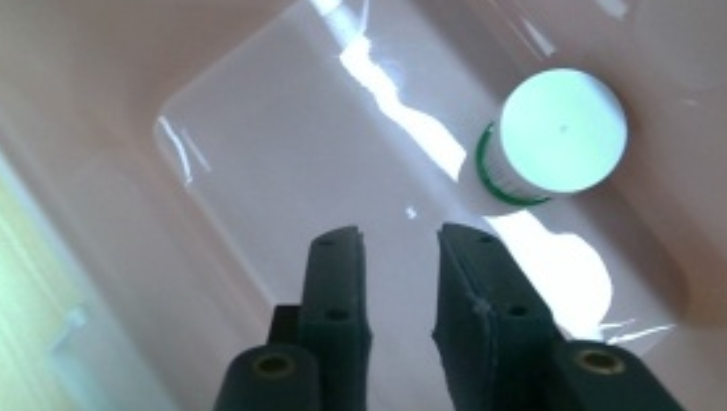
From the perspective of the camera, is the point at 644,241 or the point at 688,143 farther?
the point at 644,241

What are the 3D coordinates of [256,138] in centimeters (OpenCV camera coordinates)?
(-4.5, -2.8, 24.4)

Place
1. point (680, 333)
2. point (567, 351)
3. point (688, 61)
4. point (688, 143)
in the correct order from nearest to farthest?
point (567, 351)
point (688, 61)
point (688, 143)
point (680, 333)

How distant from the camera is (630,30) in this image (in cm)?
18.5

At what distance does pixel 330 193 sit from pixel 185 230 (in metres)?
0.06

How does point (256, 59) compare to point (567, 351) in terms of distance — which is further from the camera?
point (256, 59)

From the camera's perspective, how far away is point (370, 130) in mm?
243

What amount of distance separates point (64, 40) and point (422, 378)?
0.583ft

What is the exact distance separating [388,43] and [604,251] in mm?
124

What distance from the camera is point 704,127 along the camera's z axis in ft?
0.60

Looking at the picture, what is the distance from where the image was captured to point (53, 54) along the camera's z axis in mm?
173

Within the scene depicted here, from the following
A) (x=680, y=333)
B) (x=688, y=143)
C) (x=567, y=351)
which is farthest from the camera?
(x=680, y=333)

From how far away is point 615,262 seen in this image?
235mm

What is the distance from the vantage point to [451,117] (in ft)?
0.80

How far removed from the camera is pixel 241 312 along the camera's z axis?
0.781 feet

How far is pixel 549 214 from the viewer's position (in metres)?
0.24

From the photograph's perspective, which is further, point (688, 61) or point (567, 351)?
point (688, 61)

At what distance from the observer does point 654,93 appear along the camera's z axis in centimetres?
19.3

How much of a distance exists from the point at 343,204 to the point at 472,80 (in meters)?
0.07

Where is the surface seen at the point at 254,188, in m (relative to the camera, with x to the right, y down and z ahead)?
(-0.046, -0.007, 0.242)

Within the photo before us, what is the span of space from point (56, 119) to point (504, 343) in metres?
0.15

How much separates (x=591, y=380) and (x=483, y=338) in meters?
0.02

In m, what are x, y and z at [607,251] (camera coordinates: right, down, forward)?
(0.099, 0.019, 0.235)
